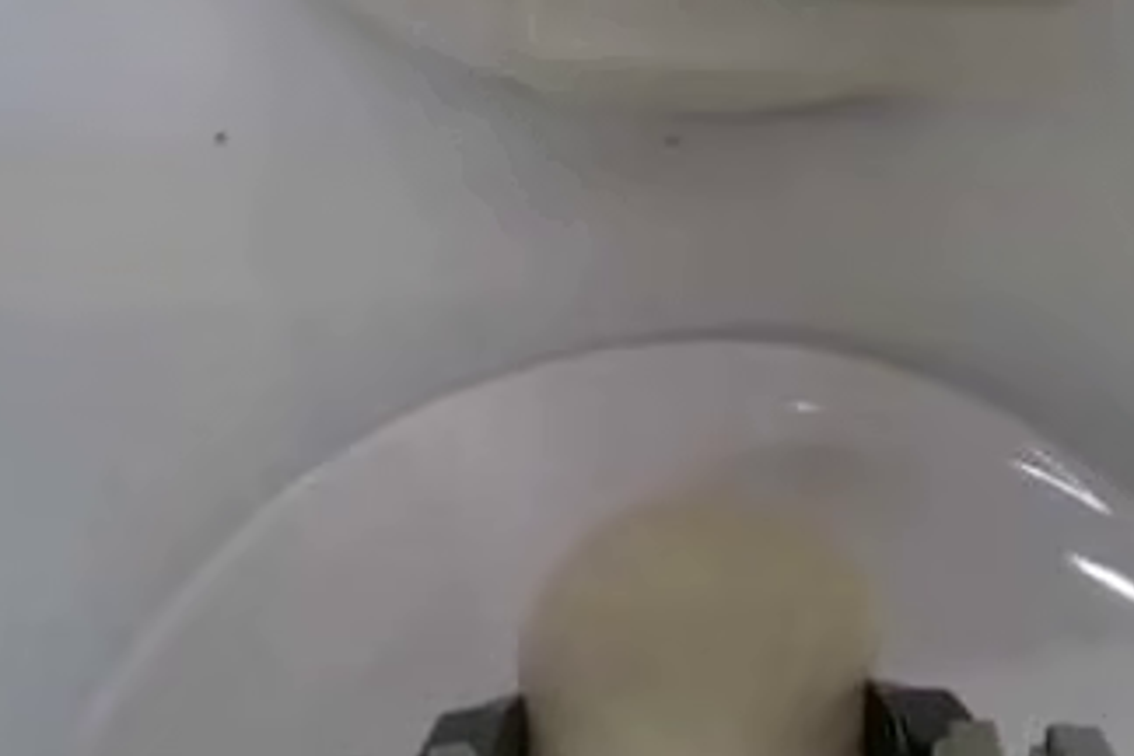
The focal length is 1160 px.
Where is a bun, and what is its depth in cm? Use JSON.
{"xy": [698, 638], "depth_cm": 22.8}
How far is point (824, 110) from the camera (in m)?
0.309
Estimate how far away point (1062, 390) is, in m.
0.311
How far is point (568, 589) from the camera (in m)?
0.231
